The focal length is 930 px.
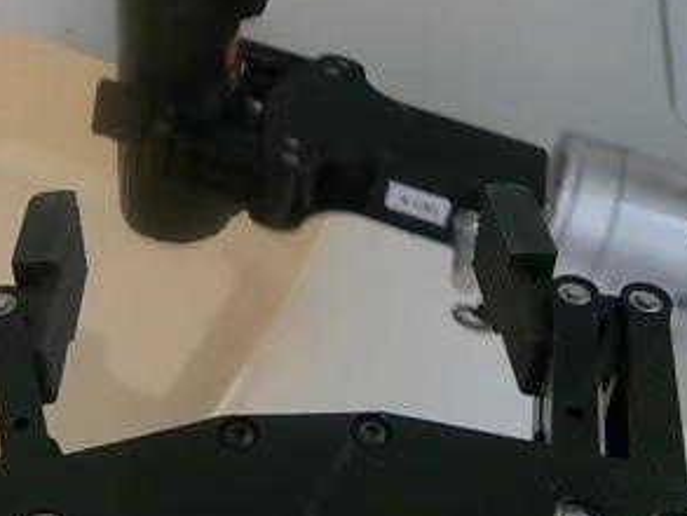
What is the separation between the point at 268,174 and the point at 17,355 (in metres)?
0.164

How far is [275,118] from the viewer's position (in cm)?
30.1

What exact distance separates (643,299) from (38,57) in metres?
0.477

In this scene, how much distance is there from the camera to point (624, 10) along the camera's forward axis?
62.9 centimetres

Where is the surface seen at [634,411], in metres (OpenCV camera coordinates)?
(0.043, 0.022, 0.145)

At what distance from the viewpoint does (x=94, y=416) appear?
451 millimetres

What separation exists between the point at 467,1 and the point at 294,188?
15.87 inches

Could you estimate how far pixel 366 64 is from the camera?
705 millimetres

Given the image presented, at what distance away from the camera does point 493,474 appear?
4.92 inches

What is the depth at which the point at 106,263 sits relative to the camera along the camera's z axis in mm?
539

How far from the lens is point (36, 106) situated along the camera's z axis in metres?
0.570

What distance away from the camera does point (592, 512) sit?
0.119m

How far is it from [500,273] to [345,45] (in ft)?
1.838

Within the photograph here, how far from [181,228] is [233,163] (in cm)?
3.7

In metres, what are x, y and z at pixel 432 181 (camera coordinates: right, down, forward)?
(0.029, -0.025, 0.305)

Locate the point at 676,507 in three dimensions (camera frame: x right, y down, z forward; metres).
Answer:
(0.040, 0.030, 0.120)

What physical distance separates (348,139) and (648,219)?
97mm

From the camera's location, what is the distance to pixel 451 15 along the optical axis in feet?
2.180
